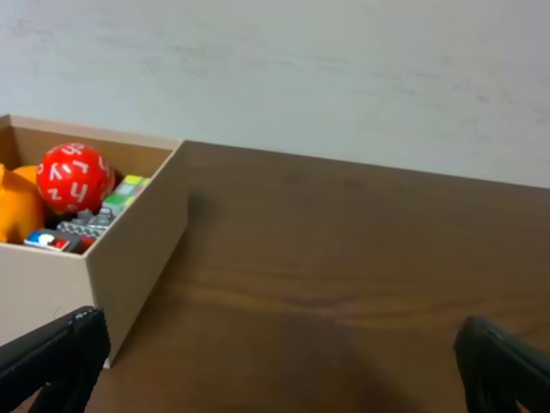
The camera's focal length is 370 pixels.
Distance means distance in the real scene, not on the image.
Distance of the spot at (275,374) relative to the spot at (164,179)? About 18.1cm.
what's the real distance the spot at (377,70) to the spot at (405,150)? About 13.9cm.
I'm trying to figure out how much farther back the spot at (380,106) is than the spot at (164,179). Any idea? About 24.8cm.
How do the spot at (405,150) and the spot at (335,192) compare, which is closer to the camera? The spot at (335,192).
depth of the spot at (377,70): About 54.1cm.
